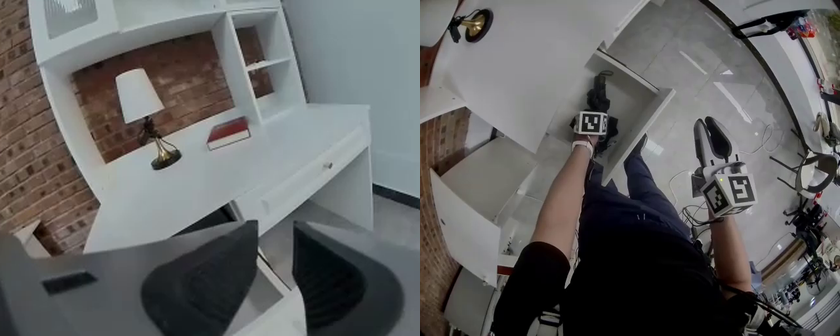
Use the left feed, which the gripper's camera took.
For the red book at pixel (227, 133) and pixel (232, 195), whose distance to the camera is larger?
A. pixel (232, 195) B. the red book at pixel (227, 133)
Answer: B. the red book at pixel (227, 133)
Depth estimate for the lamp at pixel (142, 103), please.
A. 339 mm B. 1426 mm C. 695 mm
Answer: C. 695 mm
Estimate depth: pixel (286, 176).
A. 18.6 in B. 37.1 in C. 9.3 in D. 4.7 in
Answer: A. 18.6 in
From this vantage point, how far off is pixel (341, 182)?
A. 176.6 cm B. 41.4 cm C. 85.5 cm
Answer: C. 85.5 cm
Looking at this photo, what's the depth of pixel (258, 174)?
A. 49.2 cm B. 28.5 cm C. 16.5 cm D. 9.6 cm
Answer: A. 49.2 cm
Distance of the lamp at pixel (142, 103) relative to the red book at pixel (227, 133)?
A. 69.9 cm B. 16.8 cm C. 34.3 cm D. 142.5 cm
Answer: C. 34.3 cm
